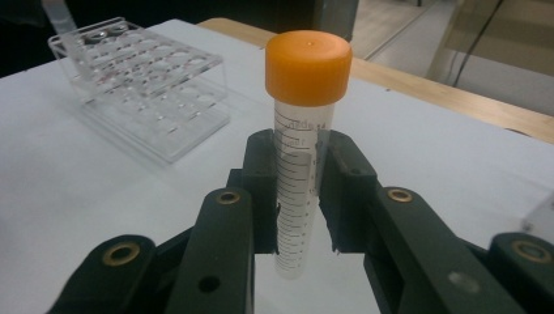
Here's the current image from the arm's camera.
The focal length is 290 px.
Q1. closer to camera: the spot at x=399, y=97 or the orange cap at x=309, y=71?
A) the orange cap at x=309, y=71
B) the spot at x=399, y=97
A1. A

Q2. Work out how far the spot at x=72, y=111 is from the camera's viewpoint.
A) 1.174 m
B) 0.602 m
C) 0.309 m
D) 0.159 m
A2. C

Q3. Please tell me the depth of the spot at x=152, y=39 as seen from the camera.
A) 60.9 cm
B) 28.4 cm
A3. B

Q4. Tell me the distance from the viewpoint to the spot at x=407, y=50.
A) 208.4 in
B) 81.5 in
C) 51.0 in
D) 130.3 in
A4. B

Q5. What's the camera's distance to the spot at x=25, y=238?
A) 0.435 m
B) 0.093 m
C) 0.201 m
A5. C

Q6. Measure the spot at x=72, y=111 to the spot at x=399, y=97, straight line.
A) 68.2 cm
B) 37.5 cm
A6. B

